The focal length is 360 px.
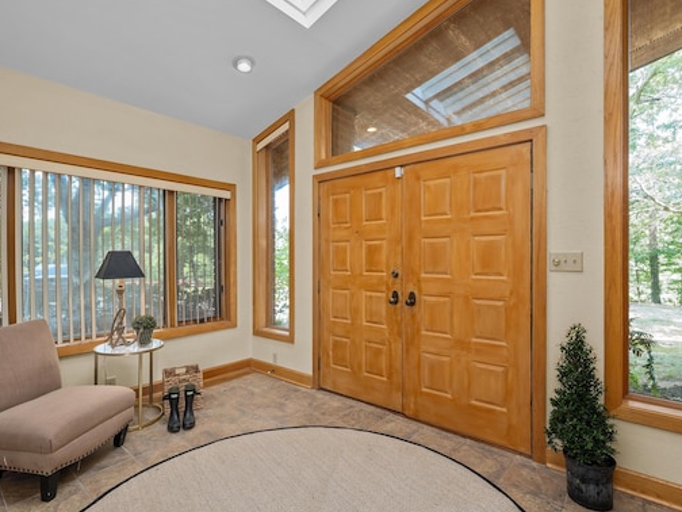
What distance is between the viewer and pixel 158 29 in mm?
2487

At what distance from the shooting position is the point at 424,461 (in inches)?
89.1

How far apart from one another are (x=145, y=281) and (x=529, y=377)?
326 cm

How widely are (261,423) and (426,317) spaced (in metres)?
1.53

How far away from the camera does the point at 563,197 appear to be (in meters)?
2.25

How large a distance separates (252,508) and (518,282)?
2.05 meters

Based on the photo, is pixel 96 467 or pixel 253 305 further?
pixel 253 305

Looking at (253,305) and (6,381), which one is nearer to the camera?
(6,381)

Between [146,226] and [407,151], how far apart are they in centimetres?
246

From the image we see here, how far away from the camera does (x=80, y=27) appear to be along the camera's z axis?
7.67 feet

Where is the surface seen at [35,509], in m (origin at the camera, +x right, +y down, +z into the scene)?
(-1.56, 1.29, 1.77)

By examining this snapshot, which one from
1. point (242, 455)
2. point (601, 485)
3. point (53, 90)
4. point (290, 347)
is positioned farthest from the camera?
point (290, 347)

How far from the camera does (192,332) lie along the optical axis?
3607 millimetres

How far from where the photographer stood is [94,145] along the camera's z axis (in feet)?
9.64

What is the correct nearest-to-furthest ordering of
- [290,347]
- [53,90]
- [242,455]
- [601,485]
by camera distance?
1. [601,485]
2. [242,455]
3. [53,90]
4. [290,347]

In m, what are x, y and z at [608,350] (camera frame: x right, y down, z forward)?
(1.51, 0.53, 2.08)

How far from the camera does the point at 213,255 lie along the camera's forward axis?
12.8 ft

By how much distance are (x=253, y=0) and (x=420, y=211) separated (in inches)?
74.6

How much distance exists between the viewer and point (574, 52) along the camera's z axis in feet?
7.28

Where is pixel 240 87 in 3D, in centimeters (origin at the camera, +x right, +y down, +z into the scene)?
(-92, -153, 324)

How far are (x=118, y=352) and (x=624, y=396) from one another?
10.8 ft

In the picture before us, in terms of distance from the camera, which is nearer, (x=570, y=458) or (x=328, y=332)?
(x=570, y=458)

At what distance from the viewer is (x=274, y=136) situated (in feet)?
13.1
